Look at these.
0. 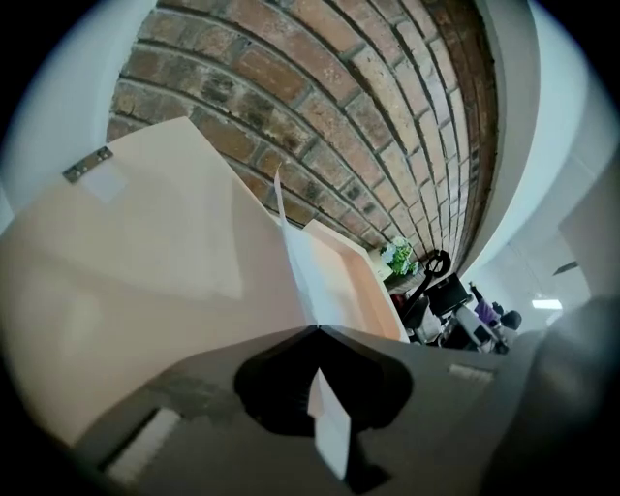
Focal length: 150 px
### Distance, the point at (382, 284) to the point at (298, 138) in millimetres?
Estimated: 381 millimeters.

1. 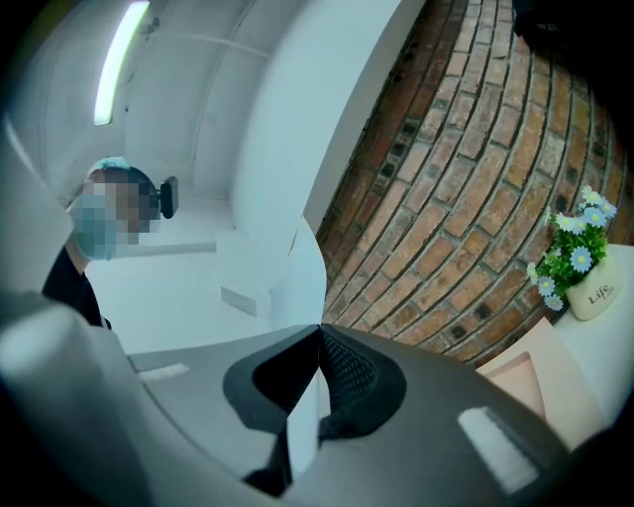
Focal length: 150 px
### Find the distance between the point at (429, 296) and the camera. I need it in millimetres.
Roughly 319 millimeters.

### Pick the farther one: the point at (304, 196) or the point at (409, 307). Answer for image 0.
The farther one is the point at (409, 307).

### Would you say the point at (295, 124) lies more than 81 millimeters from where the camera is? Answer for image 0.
yes

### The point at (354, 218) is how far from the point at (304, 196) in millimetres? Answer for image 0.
~162 millimeters

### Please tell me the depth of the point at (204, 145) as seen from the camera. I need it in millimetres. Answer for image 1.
Looks like 1159 millimeters.

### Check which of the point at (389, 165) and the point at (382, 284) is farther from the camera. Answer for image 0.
The point at (382, 284) sits farther back.

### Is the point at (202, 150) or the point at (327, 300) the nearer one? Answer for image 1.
The point at (327, 300) is nearer.

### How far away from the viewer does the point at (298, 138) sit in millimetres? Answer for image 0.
Roughly 208 millimeters from the viewpoint.

